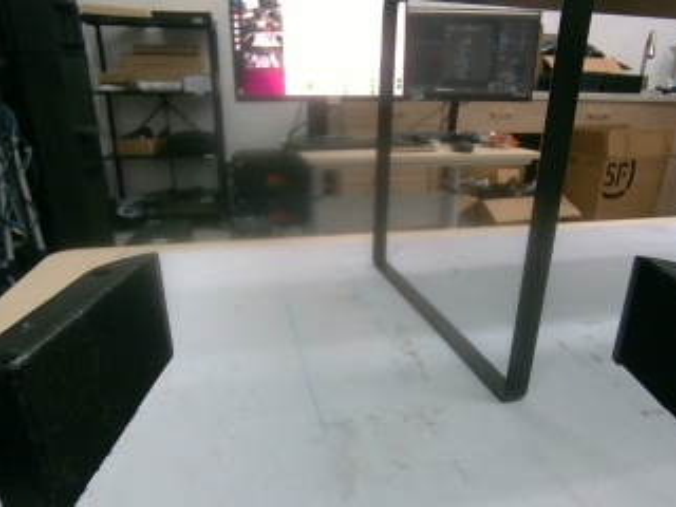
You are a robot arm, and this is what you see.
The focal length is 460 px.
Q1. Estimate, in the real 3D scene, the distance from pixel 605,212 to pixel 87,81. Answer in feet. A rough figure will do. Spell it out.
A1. Eight feet.

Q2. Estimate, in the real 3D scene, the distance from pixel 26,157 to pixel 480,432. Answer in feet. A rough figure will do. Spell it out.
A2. Seven feet.

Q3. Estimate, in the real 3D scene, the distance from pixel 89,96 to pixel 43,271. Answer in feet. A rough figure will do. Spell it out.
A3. Seven feet.

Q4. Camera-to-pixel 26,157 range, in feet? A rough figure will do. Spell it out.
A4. Six feet.

